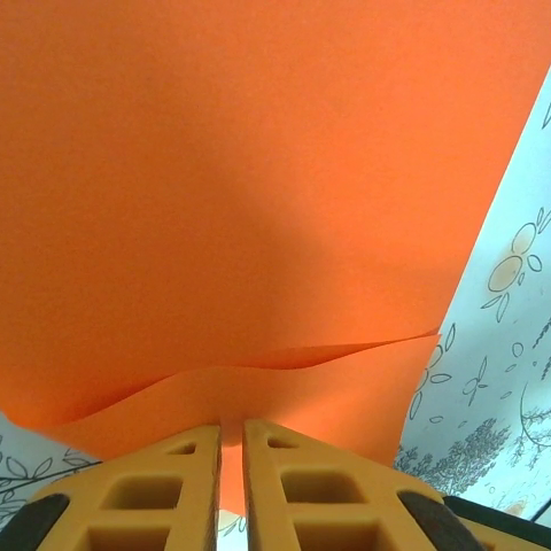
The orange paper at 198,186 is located 5.6 cm from the end effector's fingertips.
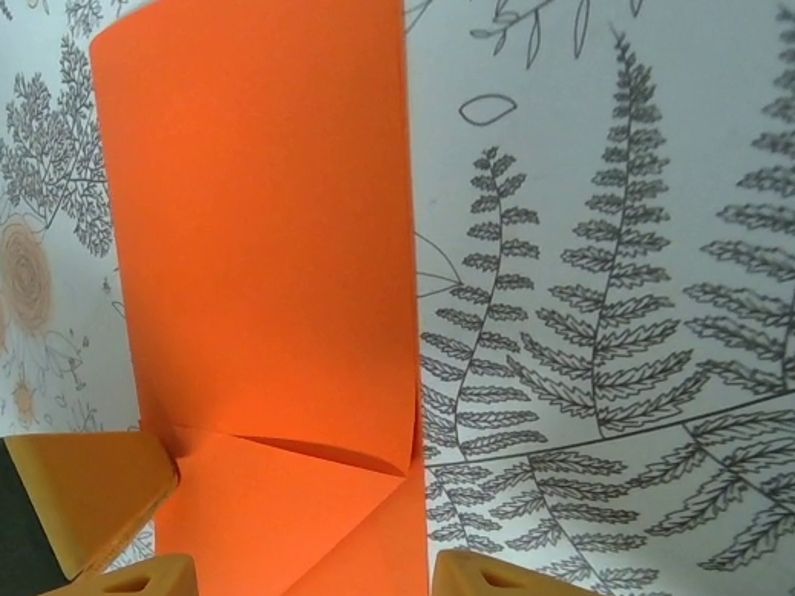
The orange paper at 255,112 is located 9.4 cm from the end effector's fingertips.
